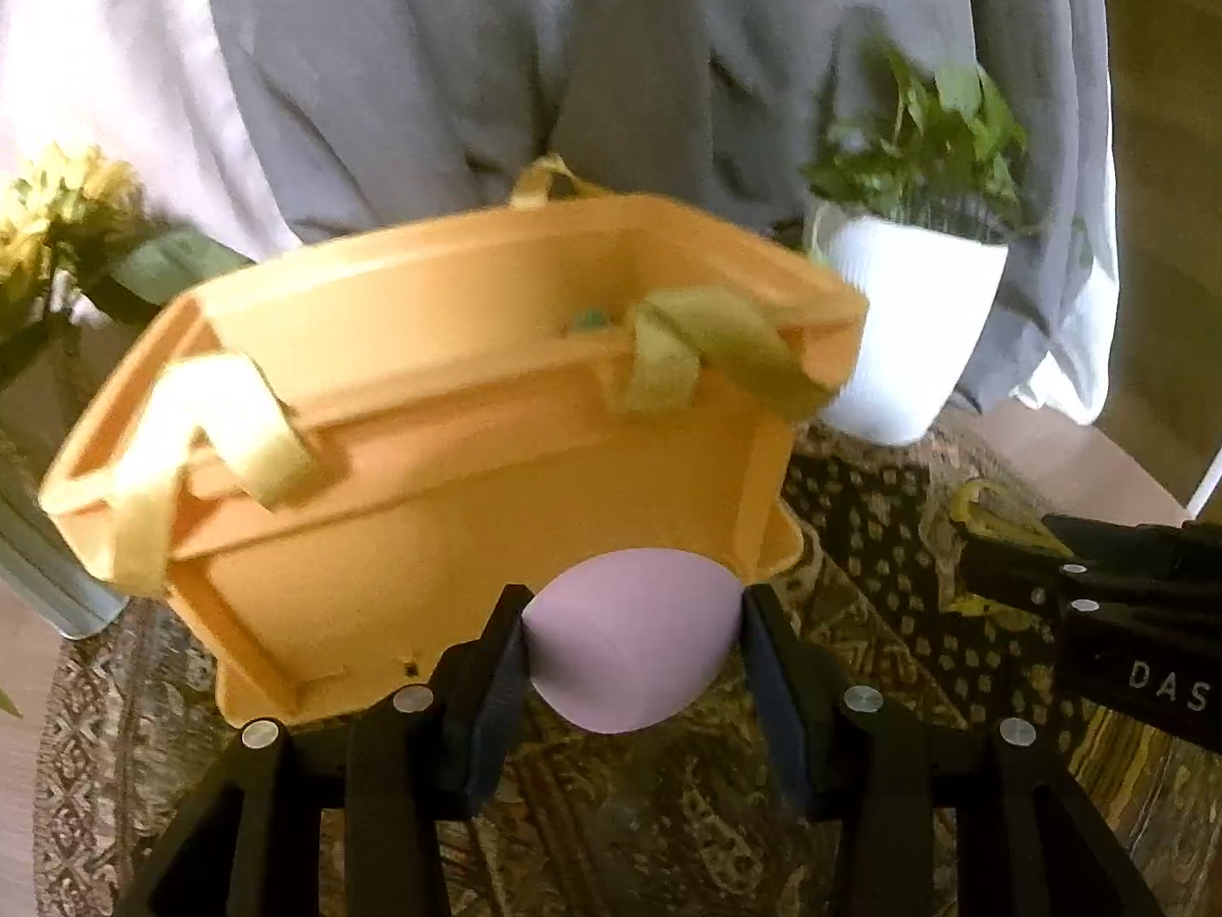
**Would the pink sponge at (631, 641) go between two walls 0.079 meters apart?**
Yes

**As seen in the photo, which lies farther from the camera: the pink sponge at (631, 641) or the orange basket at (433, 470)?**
That would be the orange basket.

